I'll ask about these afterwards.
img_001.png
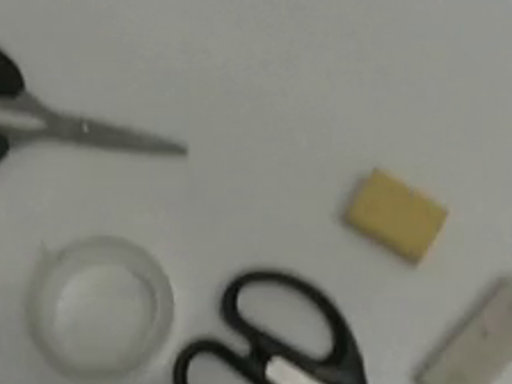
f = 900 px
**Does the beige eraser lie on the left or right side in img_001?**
right

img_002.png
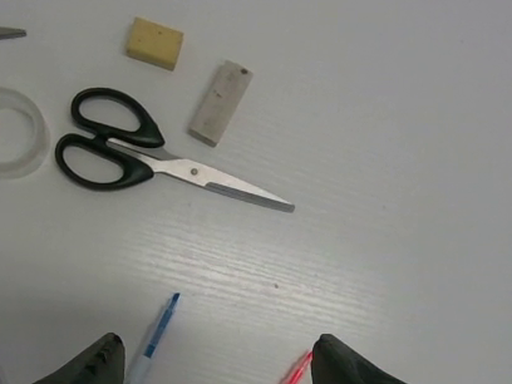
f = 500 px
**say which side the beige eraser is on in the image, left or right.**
left

